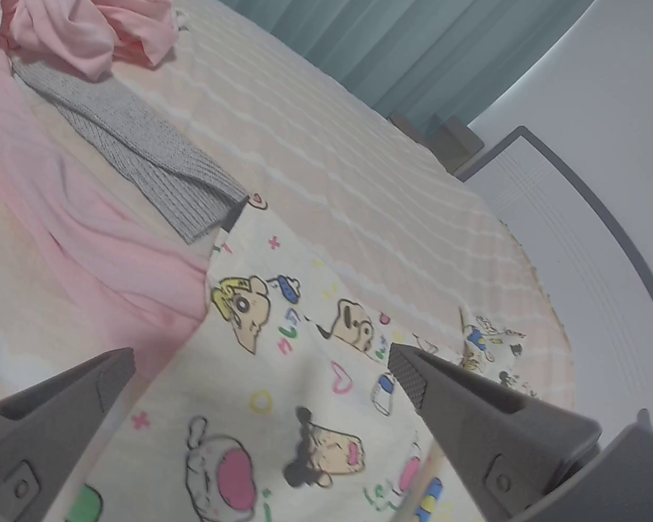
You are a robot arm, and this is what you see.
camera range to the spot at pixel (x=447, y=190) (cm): 73.6
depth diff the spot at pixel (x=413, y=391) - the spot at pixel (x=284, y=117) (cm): -26.7
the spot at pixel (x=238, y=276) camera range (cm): 13.9
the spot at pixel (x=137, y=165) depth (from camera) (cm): 13.8
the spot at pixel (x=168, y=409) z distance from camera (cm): 9.3
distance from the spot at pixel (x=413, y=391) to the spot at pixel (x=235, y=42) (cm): 62.6
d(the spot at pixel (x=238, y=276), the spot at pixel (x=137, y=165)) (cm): 10.1
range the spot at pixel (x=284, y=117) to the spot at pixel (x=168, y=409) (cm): 37.8
